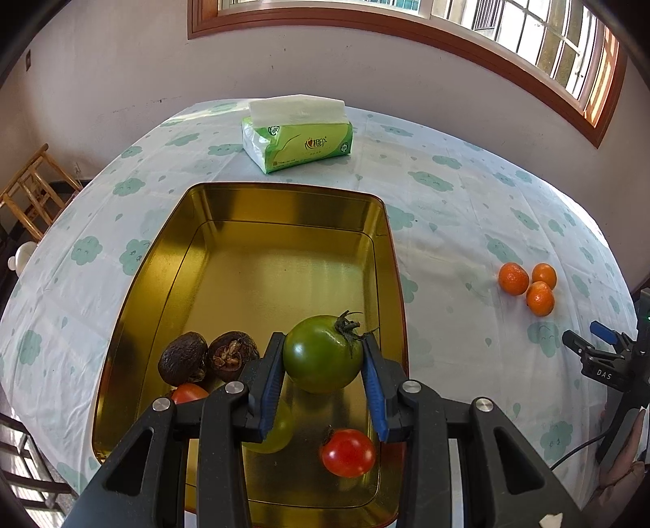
Camera distance of the red tomato at (348, 453)? Answer in cm. The depth is 11.4 centimetres.
Which of the two, the gold tin at (284, 203) or the green tissue pack at (297, 132), is further from the camera? Looks like the green tissue pack.
Which is nearer to us in this shot, the spot at pixel (163, 218) or the green tomato at (323, 353)? The green tomato at (323, 353), it seems.
What's the straight distance from the spot at pixel (376, 225) over to the green tissue pack at (297, 132)? Answer in cm. Around 16.2 centimetres, point to point.
Determine whether the spot at pixel (276, 162) or the spot at pixel (360, 152) is closer to the camera. Closer: the spot at pixel (276, 162)
